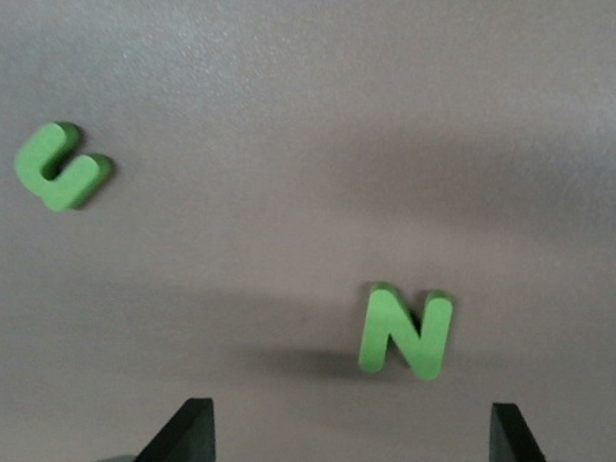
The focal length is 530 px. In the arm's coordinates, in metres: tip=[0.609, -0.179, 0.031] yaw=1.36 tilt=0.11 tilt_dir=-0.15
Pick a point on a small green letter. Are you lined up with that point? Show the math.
Small green letter: pixel (388, 319)
Going straight down, the gripper lands at: (357, 381)
Offset right in the picture: about 0.012 m
Offset up in the picture: about 0.028 m
Picture right, in the arm's axes = (cos(yaw), sin(yaw)) = (cos(1.36), sin(1.36)) = (0.209, 0.978)
Picture up, in the arm's axes = (-sin(yaw), cos(yaw)) = (-0.978, 0.209)
Move = offset right * picture right + offset up * picture up = 0.012 * (0.209, 0.978) + 0.028 * (-0.978, 0.209) = (-0.025, 0.018) m
Goal = tip + move = (0.609, -0.179) + (-0.025, 0.018) = (0.584, -0.161) m
Length of the move = sqrt((-0.025)^2 + 0.018^2) = 0.031 m
Lined up (within 0.02 m)? 0.031 >= 0.02, so no
